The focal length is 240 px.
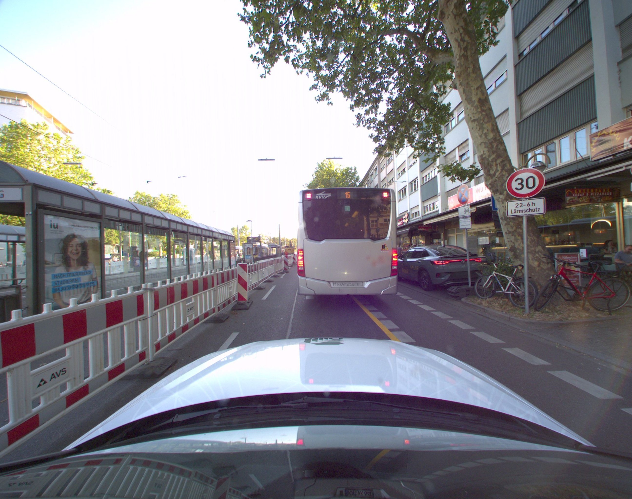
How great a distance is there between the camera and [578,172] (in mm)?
7413

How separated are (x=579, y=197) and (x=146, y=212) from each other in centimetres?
1401

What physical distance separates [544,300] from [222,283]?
24.2 ft

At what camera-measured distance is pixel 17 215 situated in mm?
5075

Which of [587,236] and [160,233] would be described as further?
[587,236]

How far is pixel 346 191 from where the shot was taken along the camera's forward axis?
5929 mm

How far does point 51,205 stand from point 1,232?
1115cm

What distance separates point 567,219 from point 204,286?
2069 centimetres

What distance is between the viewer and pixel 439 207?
18872 millimetres

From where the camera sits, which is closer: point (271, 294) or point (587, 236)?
point (271, 294)

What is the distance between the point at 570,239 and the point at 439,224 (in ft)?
25.3

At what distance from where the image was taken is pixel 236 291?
256 inches

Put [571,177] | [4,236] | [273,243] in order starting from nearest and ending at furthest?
1. [571,177]
2. [4,236]
3. [273,243]

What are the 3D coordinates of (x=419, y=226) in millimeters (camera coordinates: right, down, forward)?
(8337, -1751, 19839)

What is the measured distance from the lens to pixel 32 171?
4.47 m

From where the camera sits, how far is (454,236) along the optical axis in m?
18.0

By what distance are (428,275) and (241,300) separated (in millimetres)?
6184

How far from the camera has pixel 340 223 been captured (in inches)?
231

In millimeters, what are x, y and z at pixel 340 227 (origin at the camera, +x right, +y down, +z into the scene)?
(508, -498, 5882)

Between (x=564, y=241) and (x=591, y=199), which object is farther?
(x=564, y=241)

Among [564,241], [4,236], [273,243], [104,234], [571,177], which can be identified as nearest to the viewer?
[104,234]

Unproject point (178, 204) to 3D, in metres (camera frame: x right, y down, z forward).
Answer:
(-37.83, -11.53, 63.08)

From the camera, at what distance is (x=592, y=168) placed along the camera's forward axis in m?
7.00
